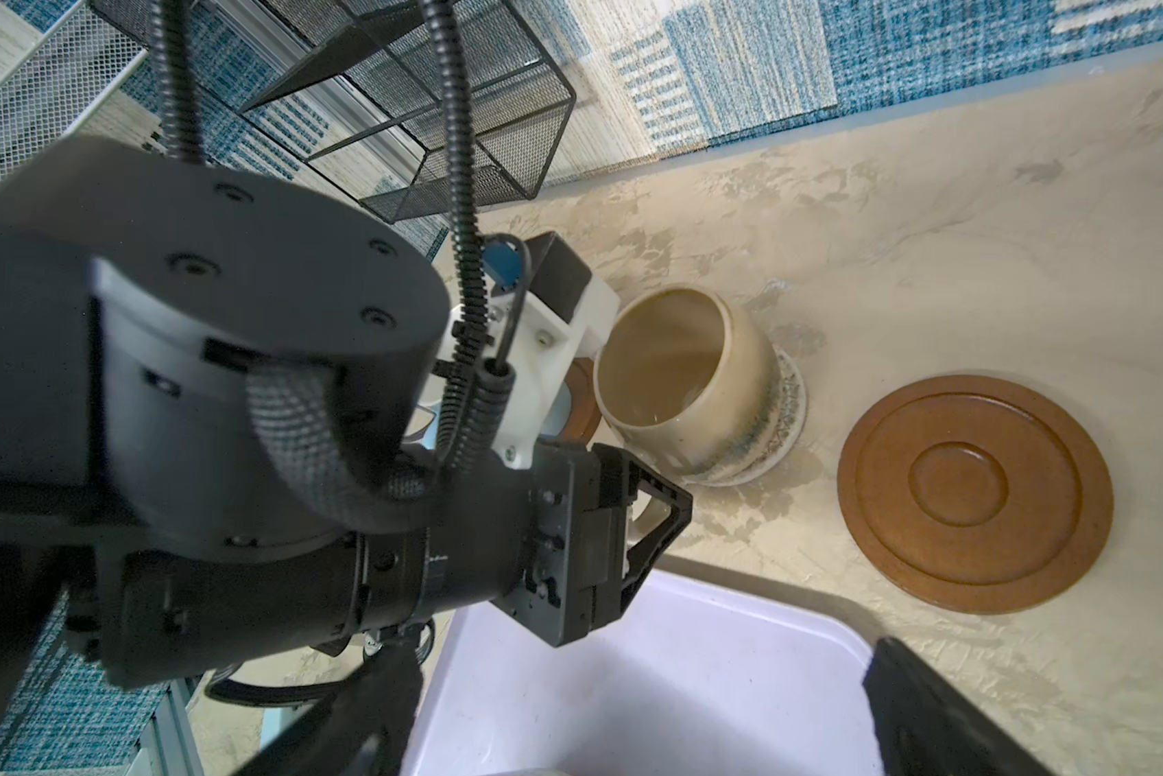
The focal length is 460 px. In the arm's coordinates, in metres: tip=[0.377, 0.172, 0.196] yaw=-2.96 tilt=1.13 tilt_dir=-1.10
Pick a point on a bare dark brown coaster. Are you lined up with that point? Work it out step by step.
Bare dark brown coaster: pixel (976, 492)
Going straight down, the gripper lands at: (831, 705)
Gap right in the picture ≈ 0.087 m
Gap up in the picture ≈ 0.079 m
Picture right, in the arm's axes = (cos(yaw), sin(yaw)) = (cos(-2.96), sin(-2.96)) = (-0.984, -0.181)
Picture up, in the arm's axes = (-sin(yaw), cos(yaw)) = (0.181, -0.984)
Move = gap right · picture right + gap up · picture up = 0.087 · (-0.984, -0.181) + 0.079 · (0.181, -0.984) = (-0.071, -0.093) m
Goal = tip + move = (0.377, 0.172) + (-0.071, -0.093) = (0.306, 0.079) m
Length of the move = √((-0.071)² + (-0.093)²) = 0.117 m
Lined up (within 0.02 m)? 0.117 ≥ 0.02, so no
